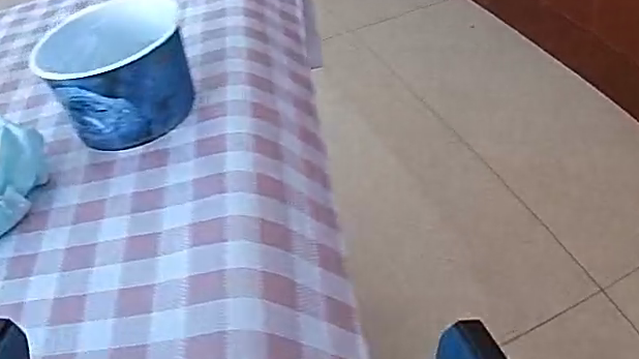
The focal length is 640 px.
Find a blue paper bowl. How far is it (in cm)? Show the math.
Pixel: (117, 67)
Edge pixels: (56, 95), (184, 53)
Size in pixels = √((184 − 56)² + (95 − 53)²) = 135 px
Physical size ≈ 6.6 cm
Depth = focal length × physical size ÷ size in pixels = 640 × 6.6 ÷ 135 = 31.3 cm
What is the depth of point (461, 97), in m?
1.027
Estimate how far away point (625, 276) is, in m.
0.674
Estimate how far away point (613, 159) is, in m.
0.827
